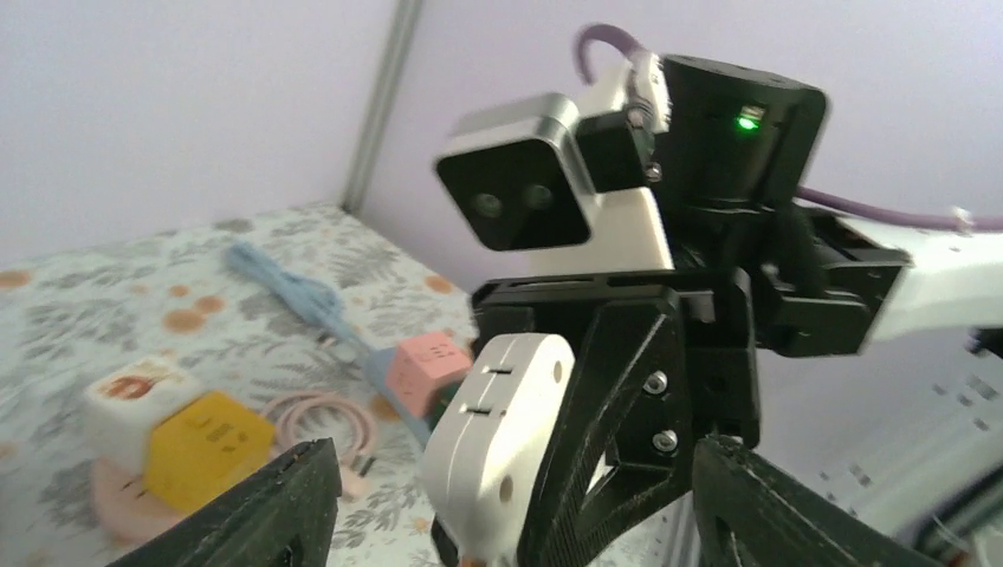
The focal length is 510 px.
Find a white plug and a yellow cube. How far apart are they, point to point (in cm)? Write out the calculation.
White plug: pixel (481, 457), depth ≈ 10.7 cm
Yellow cube: pixel (211, 443), depth ≈ 35.5 cm
Difference in the image plane ≈ 21.4 cm
Depth difference = 35.5 − 10.7 = 24.8 cm
Total distance = √(difference in the image plane² + depth difference²) = √(21.4² + 24.8²) = 32.8 cm
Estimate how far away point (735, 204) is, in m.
0.216
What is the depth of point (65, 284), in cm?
52.9
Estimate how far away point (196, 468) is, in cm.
33.8
